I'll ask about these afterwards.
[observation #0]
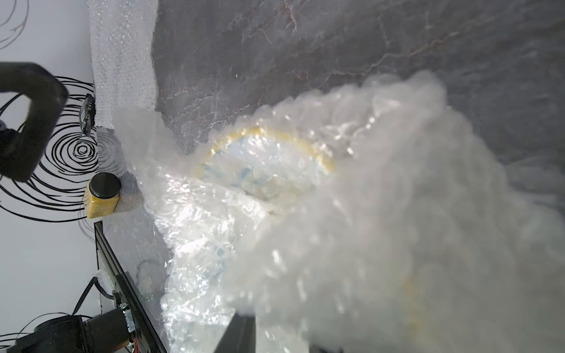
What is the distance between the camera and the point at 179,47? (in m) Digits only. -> 0.232
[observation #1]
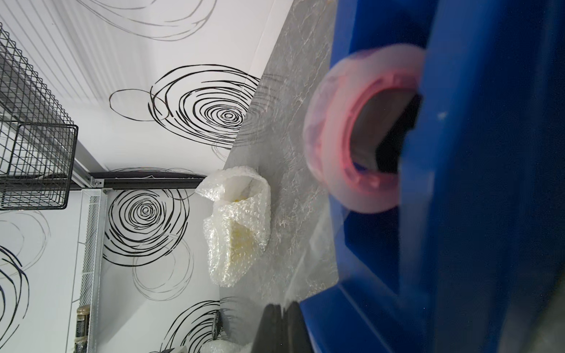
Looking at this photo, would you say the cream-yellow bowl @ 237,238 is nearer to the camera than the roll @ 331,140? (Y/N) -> N
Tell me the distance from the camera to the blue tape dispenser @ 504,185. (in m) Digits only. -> 0.057
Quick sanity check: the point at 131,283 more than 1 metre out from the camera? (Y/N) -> N
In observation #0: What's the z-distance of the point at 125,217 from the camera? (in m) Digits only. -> 0.431
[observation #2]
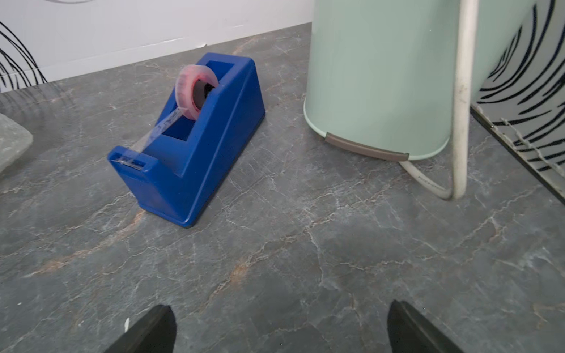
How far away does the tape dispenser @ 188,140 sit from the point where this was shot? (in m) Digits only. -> 0.199
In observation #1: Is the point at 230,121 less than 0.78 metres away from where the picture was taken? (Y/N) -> Y
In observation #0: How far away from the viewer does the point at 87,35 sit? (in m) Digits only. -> 0.520
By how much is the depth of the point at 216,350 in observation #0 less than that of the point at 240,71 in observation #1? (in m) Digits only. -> 0.376
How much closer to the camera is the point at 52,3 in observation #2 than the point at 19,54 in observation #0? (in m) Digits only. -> 0.096
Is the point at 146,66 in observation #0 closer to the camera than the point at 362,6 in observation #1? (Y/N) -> N
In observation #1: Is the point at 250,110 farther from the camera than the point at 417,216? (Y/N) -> Y
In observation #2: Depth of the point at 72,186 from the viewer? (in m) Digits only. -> 0.257
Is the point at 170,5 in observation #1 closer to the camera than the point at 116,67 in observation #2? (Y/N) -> Y
